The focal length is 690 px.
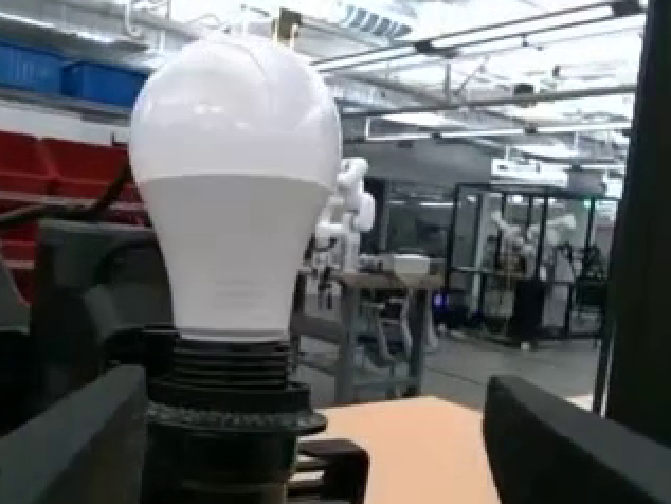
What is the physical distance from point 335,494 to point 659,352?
1189mm

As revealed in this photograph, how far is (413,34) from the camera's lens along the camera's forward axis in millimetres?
5356

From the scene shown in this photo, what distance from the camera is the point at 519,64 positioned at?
246.78 inches

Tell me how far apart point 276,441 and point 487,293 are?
6722mm

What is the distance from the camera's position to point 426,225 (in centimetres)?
656.9

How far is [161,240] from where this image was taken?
0.187m

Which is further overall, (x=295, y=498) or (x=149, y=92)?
(x=295, y=498)

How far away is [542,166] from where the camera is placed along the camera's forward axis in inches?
266.13

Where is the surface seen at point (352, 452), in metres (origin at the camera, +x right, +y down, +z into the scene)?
(0.006, 0.081, 0.276)

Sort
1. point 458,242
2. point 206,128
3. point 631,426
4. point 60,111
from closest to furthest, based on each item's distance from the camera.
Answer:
point 206,128
point 631,426
point 60,111
point 458,242

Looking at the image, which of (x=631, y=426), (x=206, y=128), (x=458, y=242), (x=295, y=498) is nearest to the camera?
(x=206, y=128)

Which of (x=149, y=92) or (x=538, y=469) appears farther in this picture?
(x=149, y=92)

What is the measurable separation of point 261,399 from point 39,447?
11.0cm

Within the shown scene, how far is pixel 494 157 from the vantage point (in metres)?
6.879

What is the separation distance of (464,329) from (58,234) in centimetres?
669.4

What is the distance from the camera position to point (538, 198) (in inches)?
255.84

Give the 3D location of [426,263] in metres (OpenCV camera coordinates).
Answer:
(0.493, 0.068, 3.918)

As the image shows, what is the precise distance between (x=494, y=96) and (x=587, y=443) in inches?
254.18

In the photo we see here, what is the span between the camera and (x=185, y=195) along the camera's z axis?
176 millimetres

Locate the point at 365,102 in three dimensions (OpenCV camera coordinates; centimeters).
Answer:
(24.1, -132.3, 622.1)

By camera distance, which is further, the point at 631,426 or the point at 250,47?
the point at 631,426

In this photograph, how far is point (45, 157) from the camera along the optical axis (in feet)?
10.663
